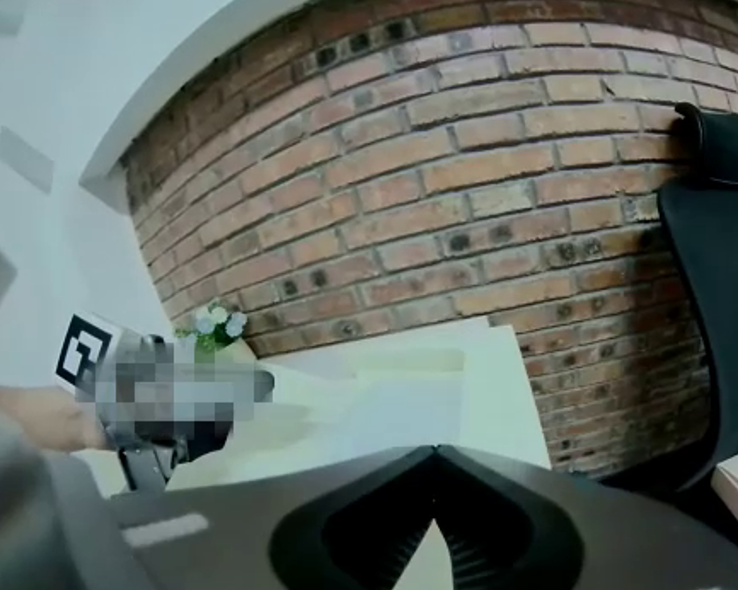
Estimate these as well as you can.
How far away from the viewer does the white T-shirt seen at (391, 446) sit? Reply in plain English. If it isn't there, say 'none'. none
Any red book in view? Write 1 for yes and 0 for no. 0
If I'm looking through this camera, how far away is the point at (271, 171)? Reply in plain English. Around 51.2 cm.
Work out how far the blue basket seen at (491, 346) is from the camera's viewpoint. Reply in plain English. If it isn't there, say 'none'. none
